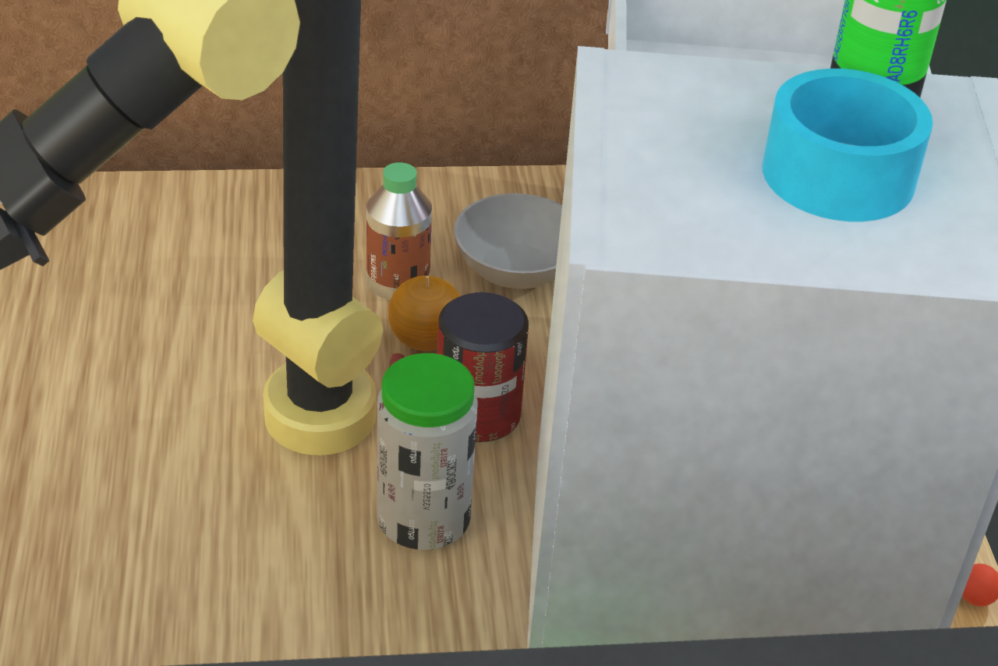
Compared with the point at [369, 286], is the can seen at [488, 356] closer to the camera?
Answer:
yes
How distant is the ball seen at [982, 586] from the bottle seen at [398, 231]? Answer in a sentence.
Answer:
I get 0.58 metres.
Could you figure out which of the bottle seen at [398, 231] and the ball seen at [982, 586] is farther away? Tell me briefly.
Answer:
Probably the bottle.
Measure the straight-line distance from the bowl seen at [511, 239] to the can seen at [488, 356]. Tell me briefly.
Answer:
approx 0.29 metres
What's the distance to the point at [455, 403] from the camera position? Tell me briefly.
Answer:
Around 1.18 metres.
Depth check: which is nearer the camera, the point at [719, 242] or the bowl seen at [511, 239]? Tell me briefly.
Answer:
The point at [719, 242].
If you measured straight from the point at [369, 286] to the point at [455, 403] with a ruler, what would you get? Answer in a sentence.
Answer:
They're about 0.35 metres apart.
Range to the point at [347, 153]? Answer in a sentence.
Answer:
It's about 1.18 metres away.
